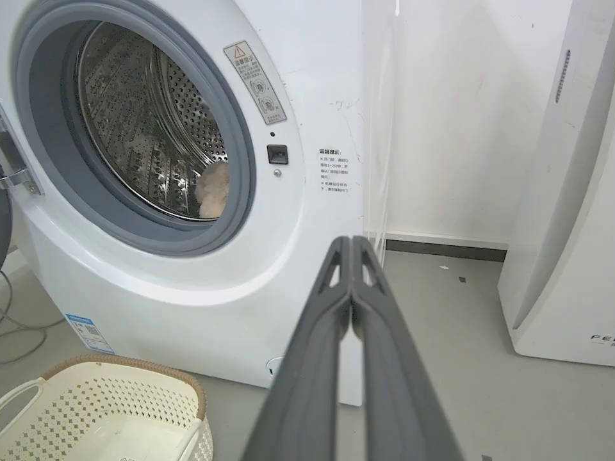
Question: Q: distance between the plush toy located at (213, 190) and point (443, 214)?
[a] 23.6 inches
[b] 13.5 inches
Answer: a

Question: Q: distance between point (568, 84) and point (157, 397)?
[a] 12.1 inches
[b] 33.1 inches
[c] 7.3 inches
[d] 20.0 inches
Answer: b

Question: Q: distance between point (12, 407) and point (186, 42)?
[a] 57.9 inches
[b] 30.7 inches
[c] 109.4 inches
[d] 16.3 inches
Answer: b

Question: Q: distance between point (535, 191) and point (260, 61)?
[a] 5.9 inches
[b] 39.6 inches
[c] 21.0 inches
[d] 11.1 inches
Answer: c

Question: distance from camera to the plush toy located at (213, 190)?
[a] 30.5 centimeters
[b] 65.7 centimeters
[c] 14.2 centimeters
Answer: b

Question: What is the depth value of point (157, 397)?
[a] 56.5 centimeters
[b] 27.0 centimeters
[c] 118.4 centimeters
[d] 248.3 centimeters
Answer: a

